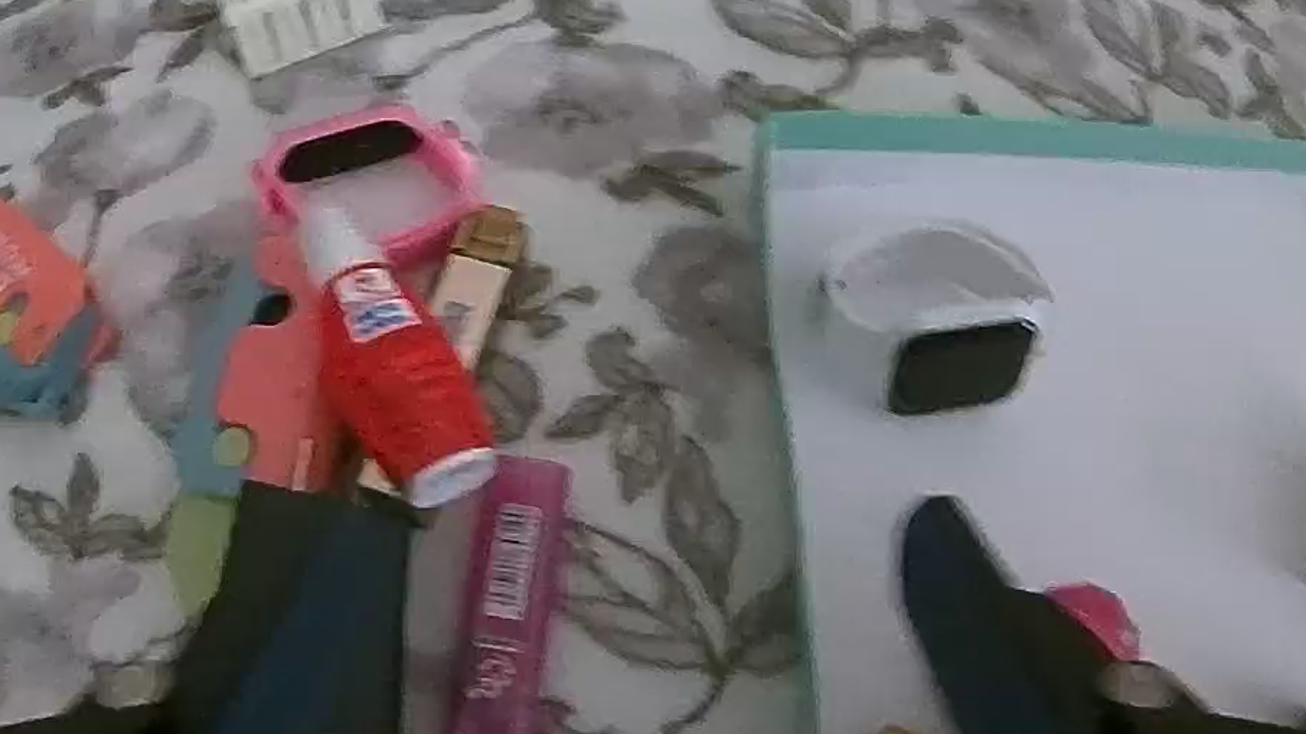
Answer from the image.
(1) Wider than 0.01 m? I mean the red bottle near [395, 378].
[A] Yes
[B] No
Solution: [A]
